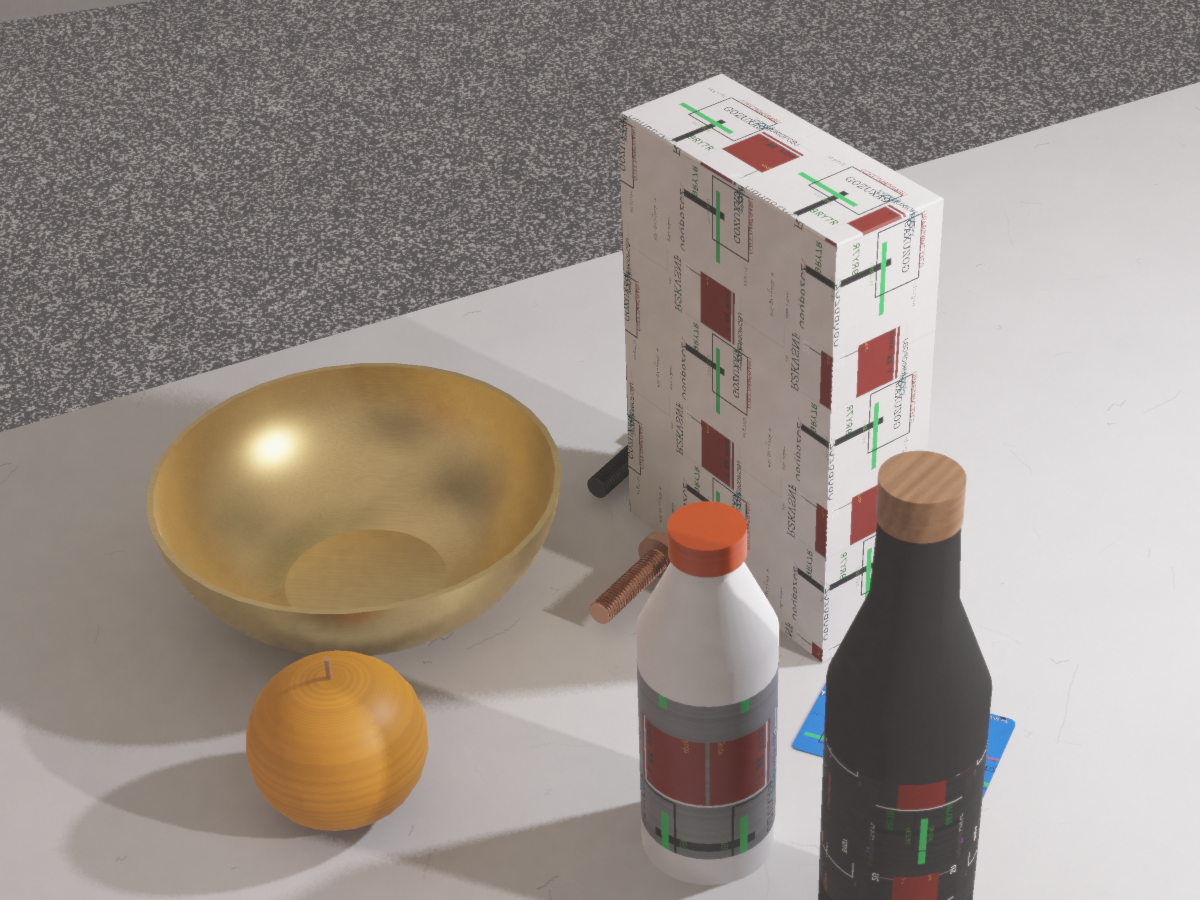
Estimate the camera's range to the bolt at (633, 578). 1.099 m
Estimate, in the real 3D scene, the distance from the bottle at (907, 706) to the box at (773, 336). 0.224 m
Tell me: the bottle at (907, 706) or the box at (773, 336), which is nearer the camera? the bottle
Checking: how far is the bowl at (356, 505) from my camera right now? 1.164 m
